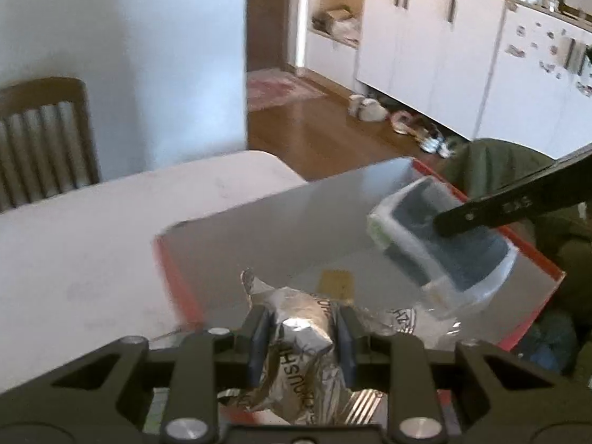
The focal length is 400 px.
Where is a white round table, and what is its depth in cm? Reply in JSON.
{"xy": [22, 264], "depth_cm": 38.9}
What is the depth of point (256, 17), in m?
2.751
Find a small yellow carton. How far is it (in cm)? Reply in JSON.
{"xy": [336, 284], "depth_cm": 36.8}
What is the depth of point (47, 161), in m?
0.967
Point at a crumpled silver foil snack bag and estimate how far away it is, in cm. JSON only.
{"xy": [301, 349], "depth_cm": 13.5}
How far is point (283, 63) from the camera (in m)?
3.099
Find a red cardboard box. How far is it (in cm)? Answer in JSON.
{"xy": [500, 307], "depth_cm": 32.7}
